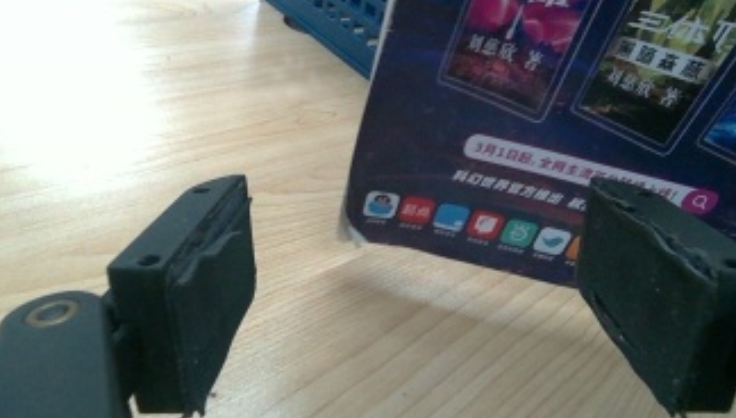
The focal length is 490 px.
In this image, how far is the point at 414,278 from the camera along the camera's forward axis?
0.24m

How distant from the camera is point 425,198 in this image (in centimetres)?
19.4

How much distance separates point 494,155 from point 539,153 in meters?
0.02

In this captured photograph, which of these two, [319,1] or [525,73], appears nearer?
[525,73]

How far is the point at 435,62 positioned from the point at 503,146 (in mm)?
40

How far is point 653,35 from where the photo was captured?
0.15 metres

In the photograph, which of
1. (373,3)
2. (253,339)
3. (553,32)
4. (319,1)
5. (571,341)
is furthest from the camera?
(319,1)

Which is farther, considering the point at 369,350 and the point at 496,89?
the point at 369,350

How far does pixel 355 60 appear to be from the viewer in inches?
15.64

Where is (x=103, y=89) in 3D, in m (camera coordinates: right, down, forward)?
(-0.160, -0.072, 0.304)

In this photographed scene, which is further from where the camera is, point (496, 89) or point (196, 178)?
point (196, 178)

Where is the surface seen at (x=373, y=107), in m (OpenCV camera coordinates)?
(0.002, -0.035, 0.174)

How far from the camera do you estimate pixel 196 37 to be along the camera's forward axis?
38.0cm

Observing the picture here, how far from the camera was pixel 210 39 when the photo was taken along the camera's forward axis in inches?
15.07

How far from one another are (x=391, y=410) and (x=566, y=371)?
8.6 cm

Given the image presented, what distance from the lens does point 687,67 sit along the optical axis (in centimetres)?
15.4

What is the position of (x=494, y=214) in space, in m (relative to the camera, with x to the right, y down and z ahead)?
(0.051, 0.002, 0.196)

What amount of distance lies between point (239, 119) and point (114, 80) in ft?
0.27

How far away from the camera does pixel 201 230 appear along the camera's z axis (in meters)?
0.08

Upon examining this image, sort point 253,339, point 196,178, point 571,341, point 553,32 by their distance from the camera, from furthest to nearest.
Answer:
point 196,178 > point 571,341 > point 253,339 > point 553,32

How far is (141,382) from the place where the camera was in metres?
0.07

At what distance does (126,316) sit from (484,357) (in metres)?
0.17

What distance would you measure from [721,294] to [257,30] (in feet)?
1.33
